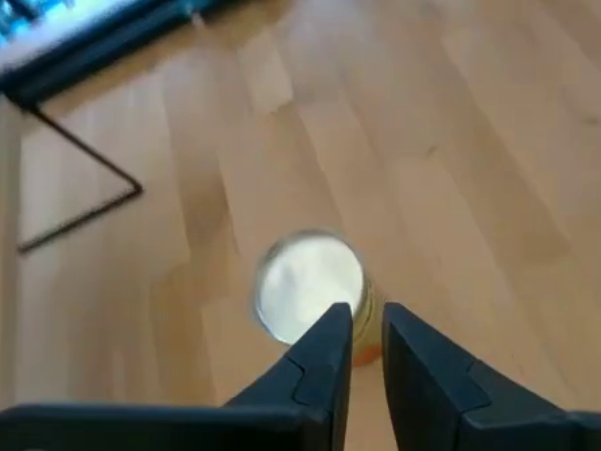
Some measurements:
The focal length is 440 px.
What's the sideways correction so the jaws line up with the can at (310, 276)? 1.8 cm to the left.
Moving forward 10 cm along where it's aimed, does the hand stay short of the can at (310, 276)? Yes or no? Yes.
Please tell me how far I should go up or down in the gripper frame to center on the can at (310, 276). 4.5 cm down.
